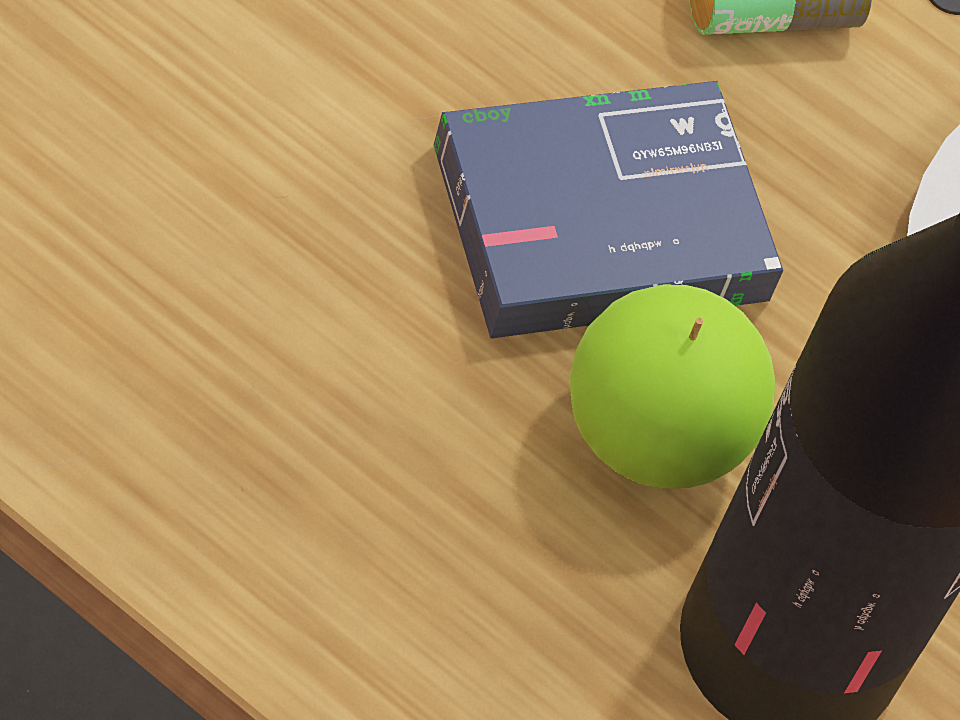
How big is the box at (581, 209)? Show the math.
Real size ≈ 10.6 cm
Edge pixels: (457, 226), (753, 186)
Size in the image = √((753 - 457)² + (226 - 186)²) = 299 px
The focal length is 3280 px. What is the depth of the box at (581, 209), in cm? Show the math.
Distance from the camera = focal length × real size / size in the image = 3280 × 10.6 / 299 = 116.3 cm
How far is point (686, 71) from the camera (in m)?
1.21
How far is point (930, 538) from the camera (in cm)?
95.0
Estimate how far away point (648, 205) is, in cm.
114.6
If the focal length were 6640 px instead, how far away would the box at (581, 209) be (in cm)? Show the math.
Distance from the camera = focal length × real size / size in the image = 6640 × 10.6 / 299 = 235.4 cm
